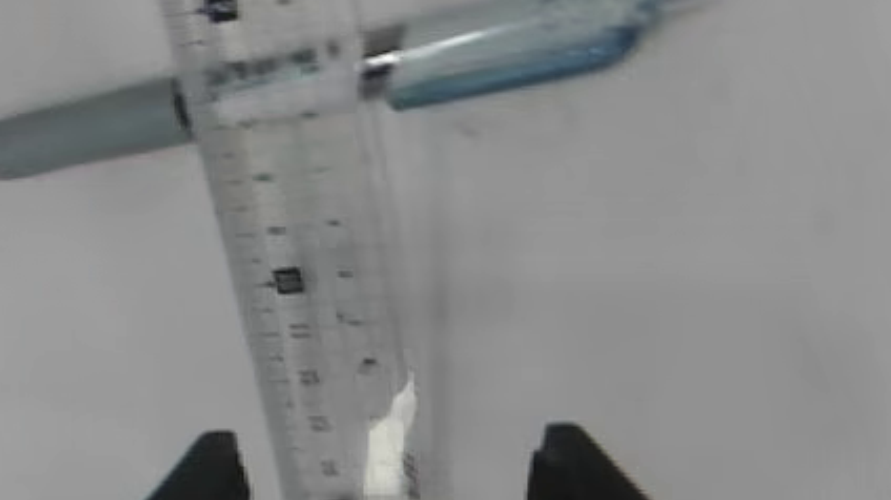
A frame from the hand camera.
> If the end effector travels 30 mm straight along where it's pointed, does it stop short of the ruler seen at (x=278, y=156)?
Yes.
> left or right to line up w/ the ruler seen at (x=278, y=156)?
Left.
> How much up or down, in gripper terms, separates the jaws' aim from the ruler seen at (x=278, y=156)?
Up: 9 mm.
